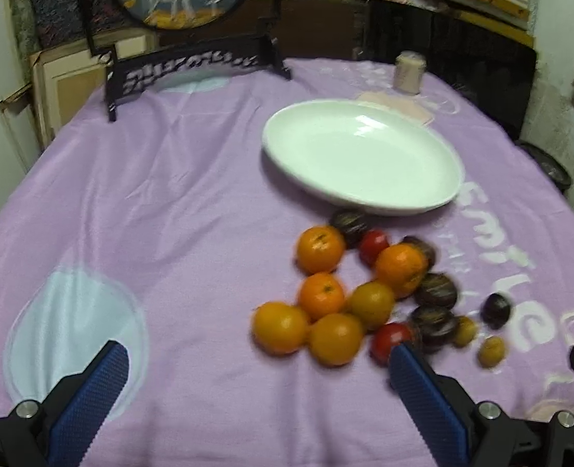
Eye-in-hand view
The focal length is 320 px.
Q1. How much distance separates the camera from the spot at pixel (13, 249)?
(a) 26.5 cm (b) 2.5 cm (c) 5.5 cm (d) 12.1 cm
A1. (a)

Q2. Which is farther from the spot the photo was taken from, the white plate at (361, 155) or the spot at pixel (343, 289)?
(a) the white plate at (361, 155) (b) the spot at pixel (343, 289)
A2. (a)

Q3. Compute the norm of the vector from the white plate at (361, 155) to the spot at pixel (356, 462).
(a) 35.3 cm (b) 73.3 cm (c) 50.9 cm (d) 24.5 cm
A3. (a)

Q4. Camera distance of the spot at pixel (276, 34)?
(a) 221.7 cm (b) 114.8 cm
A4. (b)

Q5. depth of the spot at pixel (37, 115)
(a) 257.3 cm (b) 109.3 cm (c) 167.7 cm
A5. (b)

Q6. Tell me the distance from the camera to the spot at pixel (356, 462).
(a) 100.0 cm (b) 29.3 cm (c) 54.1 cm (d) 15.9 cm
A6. (d)

